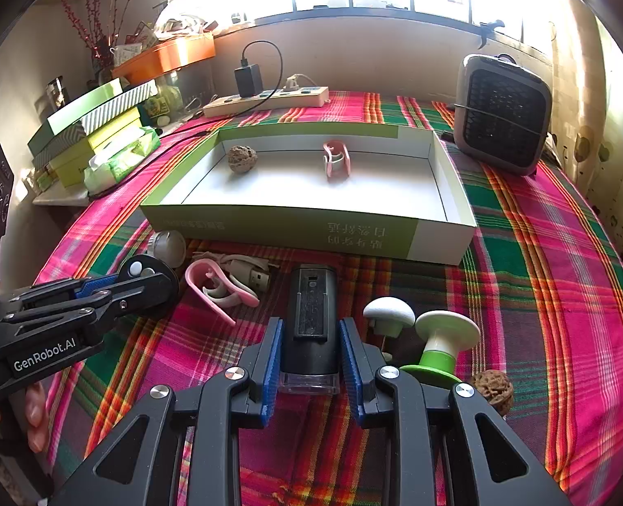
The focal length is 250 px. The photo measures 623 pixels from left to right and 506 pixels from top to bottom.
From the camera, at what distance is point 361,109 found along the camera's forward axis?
0.38 meters

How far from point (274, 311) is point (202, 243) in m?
0.09

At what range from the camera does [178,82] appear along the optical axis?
1.454 ft

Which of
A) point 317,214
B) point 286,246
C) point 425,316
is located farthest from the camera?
point 286,246

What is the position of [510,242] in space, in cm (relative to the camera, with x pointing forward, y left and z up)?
(15.7, -16.1, 1.0)

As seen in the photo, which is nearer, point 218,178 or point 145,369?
point 145,369

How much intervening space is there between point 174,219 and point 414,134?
0.23 meters

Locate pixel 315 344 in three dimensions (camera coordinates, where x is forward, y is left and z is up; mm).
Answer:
(105, -2, -40)

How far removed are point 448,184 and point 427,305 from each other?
105 millimetres

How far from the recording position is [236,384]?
0.234ft

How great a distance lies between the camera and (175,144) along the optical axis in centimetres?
34.0

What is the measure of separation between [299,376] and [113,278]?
0.14 metres

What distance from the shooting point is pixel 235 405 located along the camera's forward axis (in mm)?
65

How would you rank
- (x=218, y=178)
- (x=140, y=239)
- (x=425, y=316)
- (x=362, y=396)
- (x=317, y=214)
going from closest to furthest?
(x=362, y=396), (x=425, y=316), (x=317, y=214), (x=140, y=239), (x=218, y=178)

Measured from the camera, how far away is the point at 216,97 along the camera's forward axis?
1.935ft

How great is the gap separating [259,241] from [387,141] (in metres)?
0.17

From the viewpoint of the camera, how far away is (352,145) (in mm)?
247

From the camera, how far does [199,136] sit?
0.36 meters

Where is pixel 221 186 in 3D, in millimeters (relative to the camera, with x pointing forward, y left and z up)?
(234, 89, 66)

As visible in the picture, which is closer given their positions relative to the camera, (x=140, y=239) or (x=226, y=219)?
(x=226, y=219)

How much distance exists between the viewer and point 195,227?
0.17m

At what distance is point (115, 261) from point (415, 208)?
0.27m

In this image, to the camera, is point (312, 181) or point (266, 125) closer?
point (312, 181)
